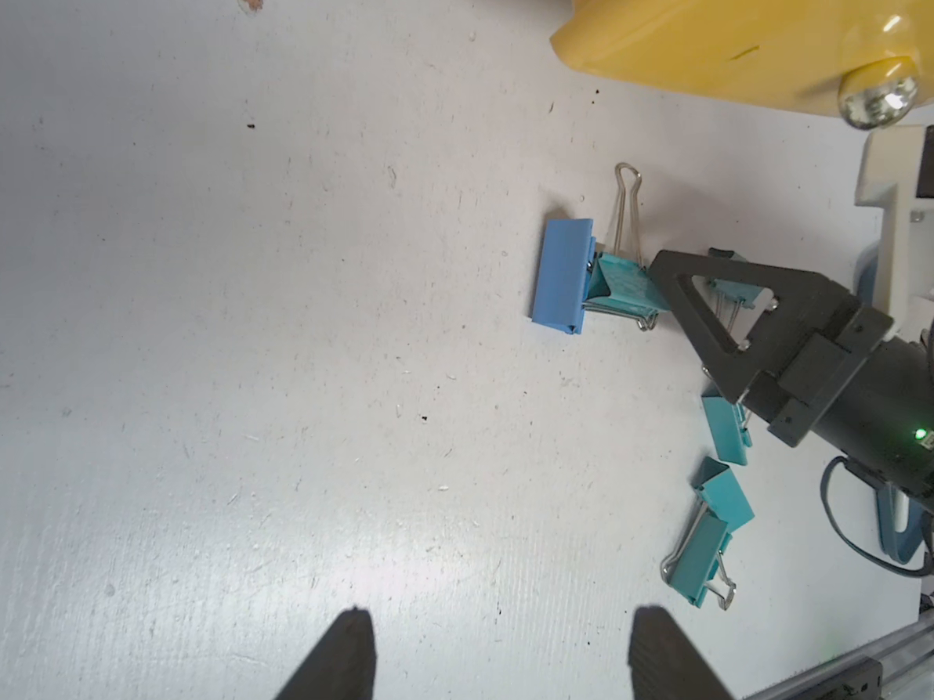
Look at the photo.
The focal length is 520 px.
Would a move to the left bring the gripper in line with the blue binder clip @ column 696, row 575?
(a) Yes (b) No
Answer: b
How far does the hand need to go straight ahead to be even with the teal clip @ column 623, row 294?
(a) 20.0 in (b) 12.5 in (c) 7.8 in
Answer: c
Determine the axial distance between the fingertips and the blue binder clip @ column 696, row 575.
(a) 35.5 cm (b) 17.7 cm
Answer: b
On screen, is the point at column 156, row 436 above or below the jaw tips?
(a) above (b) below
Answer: a
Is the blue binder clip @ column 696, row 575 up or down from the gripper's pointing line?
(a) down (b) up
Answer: a
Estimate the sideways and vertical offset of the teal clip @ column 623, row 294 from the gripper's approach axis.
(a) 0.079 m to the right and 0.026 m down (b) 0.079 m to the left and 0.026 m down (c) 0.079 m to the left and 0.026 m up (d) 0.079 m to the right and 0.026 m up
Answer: a
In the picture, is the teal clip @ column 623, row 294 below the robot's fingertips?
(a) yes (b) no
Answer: b
